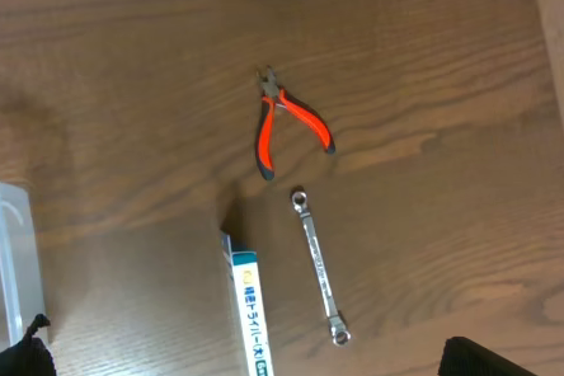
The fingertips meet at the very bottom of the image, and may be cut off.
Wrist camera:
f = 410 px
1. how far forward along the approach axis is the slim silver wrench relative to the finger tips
0.271 m or so.
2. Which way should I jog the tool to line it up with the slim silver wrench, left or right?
I'm going with right.
